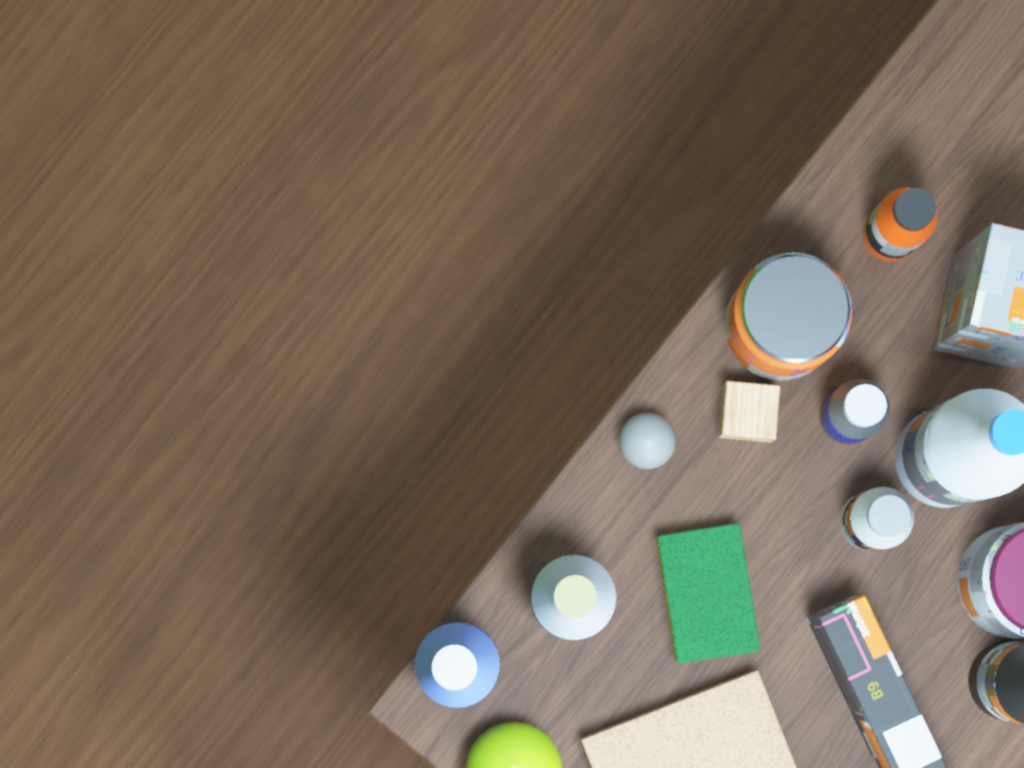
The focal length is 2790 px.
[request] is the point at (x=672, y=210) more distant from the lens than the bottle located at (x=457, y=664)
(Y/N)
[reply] Y
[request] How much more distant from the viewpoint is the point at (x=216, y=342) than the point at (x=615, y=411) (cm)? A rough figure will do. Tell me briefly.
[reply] Around 68 cm, I think.
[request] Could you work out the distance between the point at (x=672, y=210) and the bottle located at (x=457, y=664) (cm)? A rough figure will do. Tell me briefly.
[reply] Around 102 cm, point to point.
